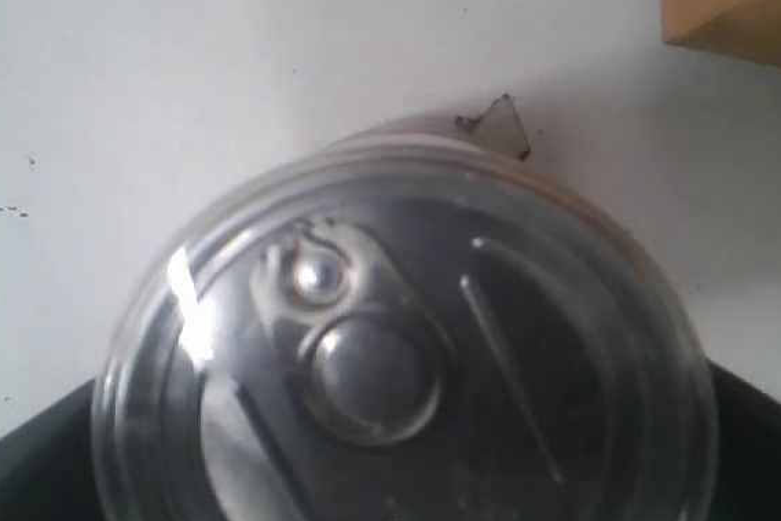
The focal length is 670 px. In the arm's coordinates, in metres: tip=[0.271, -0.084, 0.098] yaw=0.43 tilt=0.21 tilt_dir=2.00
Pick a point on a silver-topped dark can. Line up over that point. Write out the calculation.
Silver-topped dark can: at (404, 386)
Where the gripper would land: (410, 410)
Offset right in the picture ≈ -0.002 m
Offset up in the picture ≈ 0.018 m
Picture right, in the arm's axes = (cos(yaw), sin(yaw)) = (cos(0.43), sin(0.43)) = (0.909, 0.417)
Picture up, in the arm's axes = (-sin(yaw), cos(yaw)) = (-0.417, 0.909)
Move = offset right * picture right + offset up * picture up = -0.002 * (0.909, 0.417) + 0.018 * (-0.417, 0.909) = (-0.009, 0.016) m
New position = tip + move = (0.271, -0.084) + (-0.009, 0.016) = (0.262, -0.068) m
Length of the move = sqrt((-0.009)^2 + 0.016^2) = 0.018 m
Lined up already (within 0.02 m)? 0.018 < 0.02, so yes
